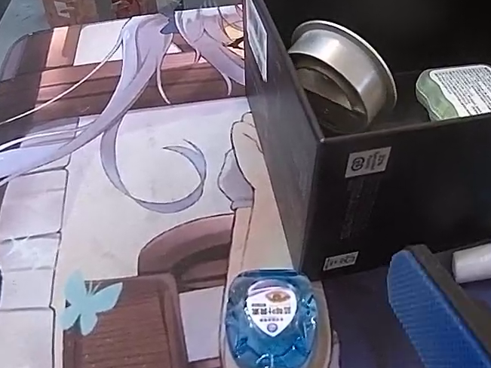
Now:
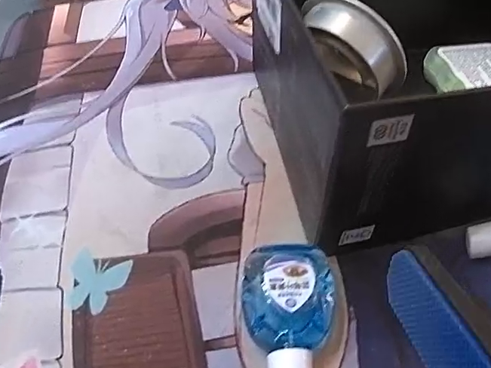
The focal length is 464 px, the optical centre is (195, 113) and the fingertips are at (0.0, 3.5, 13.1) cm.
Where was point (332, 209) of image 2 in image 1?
[313, 237]
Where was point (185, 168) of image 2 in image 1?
[176, 193]
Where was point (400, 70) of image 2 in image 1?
[390, 95]
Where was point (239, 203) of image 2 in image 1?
[227, 228]
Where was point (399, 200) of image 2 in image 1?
[382, 227]
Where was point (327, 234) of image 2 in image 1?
[310, 260]
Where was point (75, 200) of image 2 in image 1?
[68, 223]
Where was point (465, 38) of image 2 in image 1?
[459, 60]
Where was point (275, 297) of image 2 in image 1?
[257, 322]
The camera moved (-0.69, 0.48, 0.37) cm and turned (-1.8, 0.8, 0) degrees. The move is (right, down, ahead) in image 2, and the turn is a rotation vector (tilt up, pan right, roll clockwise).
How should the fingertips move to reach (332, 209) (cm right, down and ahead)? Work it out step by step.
Match in image 1: (313, 237)
Lens distortion: small
Corrected for the turn = (313, 237) rotated by (1.8, -0.8, 0) degrees = (305, 221)
Shift in x = 305 - 332 = -27 px
Pixels from centre = 305 - 195 = 110 px
Depth = (focal length × move right - pixels from centre × move ahead) / shift = (464 × (-0.69) - 110 × 0.37) / (-27) = (-320.16 - 40.7) / (-27) = -360.86 / (-27) = 13.4 cm
Right of the camera ≈ 4.1 cm
Down from the camera ≈ 2.9 cm
From the fingertips = (right, down, depth) - fingertips = (4.1, 2.9, 13.4) - (0.0, 3.5, 13.1) = (4.1, -0.6, 0.3) cm
Would the fingertips close on that exact spot? maybe
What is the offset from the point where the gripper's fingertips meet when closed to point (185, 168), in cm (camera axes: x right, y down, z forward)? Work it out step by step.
Match in image 1: (176, 193)
Lens distortion: small
Corrected for the turn = (176, 193) rotated by (1.8, -0.8, 0) degrees = (170, 178)
Shift in x = 170 - 185 = -15 px
Pixels from centre = 170 - 195 = -25 px
Depth = (focal length × move right - pixels from centre × move ahead) / shift = (464 × (-0.69) - (-25) × 0.37) / (-15) = (-320.16 - (-9.25)) / (-15) = -310.91 / (-15) = 20.7 cm
Right of the camera = (x - centre x) × depth / focal length = (185 - 195) × 20.7 / 464 = -0.4 cm
Down from the camera = (y - centre y) × depth / focal length = (168 - 113) × 20.7 / 464 = 2.5 cm
From the fingertips = (right, down, depth) - fingertips = (-0.4, 2.5, 20.7) - (0.0, 3.5, 13.1) = (-0.4, -1.0, 7.6) cm
Would the fingertips close on that exact spot? no
